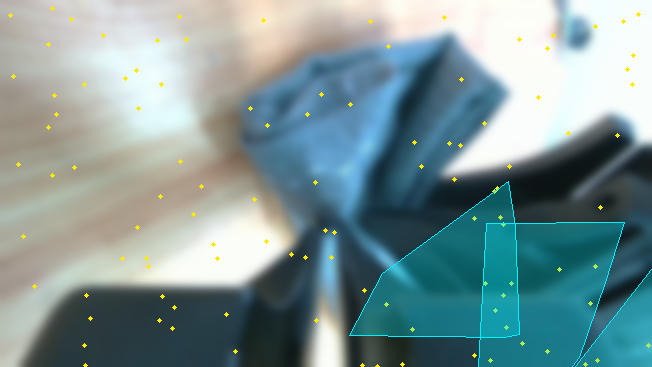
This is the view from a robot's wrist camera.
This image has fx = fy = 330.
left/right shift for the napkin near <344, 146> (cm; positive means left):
-0.6
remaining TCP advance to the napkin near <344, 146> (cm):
1.2
